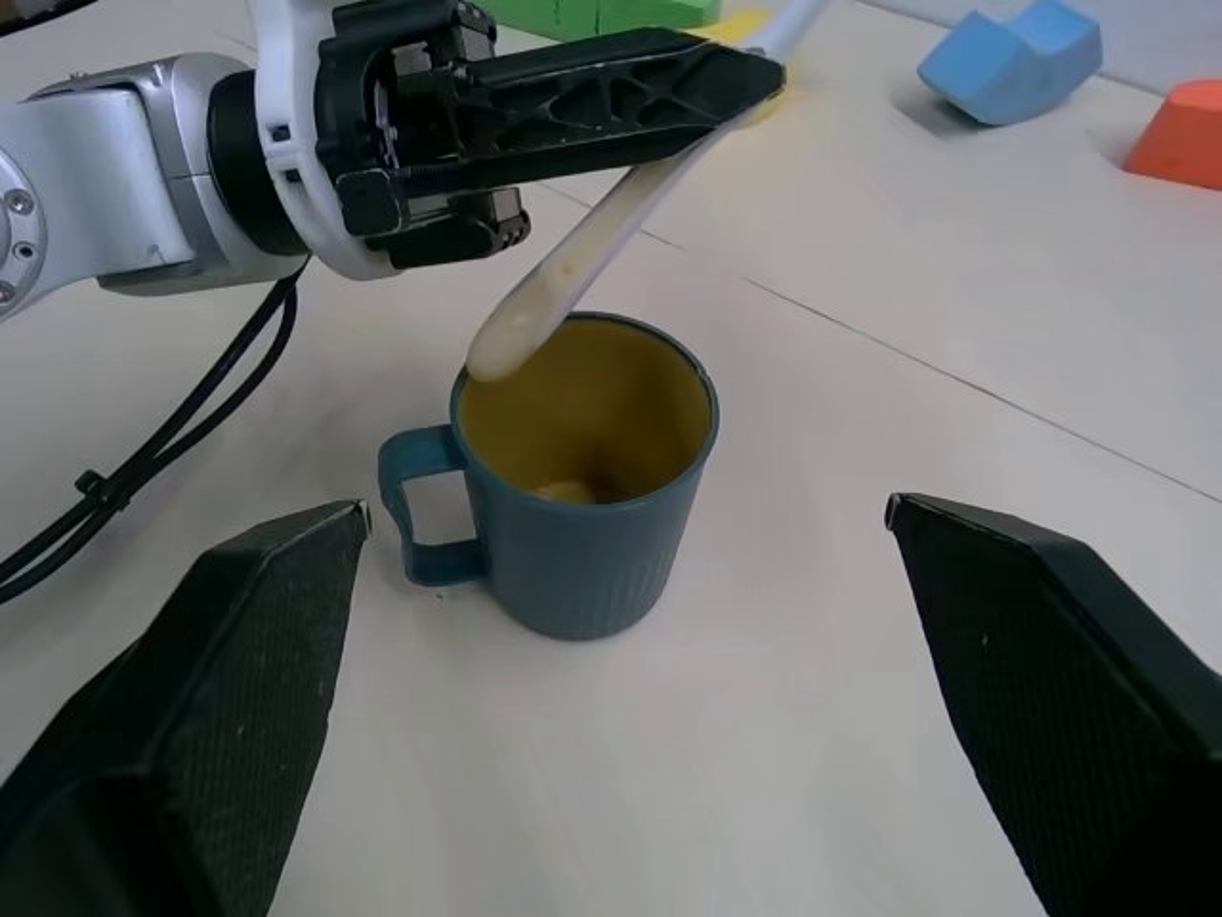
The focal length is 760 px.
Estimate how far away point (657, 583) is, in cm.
25.9
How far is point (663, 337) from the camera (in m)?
0.235
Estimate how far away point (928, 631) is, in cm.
9.5
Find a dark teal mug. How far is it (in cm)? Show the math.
Position in the image: (583, 449)
Endpoints: (495, 597), (592, 313)
Size in the image = sqrt((592 - 495)^2 + (597 - 313)^2) = 300 px
Real size: about 10.4 cm
Distance = focal length * real size / size in the image = 760 * 10.4 / 300 = 26.3 cm
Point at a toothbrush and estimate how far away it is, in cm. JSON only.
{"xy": [558, 281], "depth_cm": 18.5}
